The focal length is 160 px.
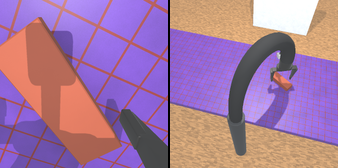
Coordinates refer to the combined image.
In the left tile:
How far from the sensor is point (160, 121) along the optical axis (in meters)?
0.183

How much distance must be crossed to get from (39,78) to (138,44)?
9.1cm

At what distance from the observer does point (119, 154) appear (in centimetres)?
19.5

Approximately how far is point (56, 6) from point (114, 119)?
12.4 cm

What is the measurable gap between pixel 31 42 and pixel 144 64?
0.104 metres

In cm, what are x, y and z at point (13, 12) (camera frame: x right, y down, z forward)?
(-5.6, -5.7, 11.6)

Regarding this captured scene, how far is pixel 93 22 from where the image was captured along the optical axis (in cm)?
13.1

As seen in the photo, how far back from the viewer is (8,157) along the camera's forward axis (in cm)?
17.2

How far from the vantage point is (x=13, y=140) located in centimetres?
16.4

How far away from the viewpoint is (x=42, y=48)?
0.104 metres

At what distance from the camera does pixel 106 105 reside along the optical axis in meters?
0.165

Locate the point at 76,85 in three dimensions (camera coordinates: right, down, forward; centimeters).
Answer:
(-0.6, 0.1, 11.9)

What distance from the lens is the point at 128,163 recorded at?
0.203m

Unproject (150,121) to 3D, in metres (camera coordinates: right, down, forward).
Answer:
(0.070, 0.041, 0.182)

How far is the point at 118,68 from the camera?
151 millimetres
